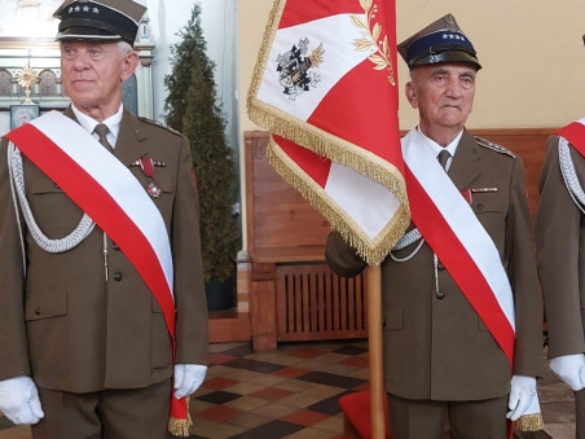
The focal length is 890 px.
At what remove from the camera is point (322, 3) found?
228 cm

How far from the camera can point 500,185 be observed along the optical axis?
224 centimetres

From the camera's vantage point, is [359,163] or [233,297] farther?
[233,297]

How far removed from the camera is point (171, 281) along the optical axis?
2246 millimetres

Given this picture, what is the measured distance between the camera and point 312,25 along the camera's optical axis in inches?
90.4

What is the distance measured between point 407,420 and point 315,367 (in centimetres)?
297

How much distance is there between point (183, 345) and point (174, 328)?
0.06 meters

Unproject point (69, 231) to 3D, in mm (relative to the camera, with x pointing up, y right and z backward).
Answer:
(-27, -523, -2128)

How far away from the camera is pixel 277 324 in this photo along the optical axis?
5.69 m

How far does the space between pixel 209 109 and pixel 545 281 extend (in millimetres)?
3896

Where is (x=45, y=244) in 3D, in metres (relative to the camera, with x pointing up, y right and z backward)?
(-0.06, -0.58, -2.13)

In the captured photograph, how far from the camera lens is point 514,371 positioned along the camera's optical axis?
2233 mm

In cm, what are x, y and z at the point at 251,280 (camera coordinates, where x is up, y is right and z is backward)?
(-38, -25, -564)

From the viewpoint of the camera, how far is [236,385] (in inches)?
192

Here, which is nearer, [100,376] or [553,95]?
[100,376]

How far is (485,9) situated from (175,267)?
4029 mm

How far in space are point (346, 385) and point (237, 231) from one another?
5.09ft

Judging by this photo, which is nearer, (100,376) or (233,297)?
(100,376)

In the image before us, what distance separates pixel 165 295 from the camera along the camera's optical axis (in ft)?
7.24

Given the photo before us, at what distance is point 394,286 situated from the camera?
2299mm

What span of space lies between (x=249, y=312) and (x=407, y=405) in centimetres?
359
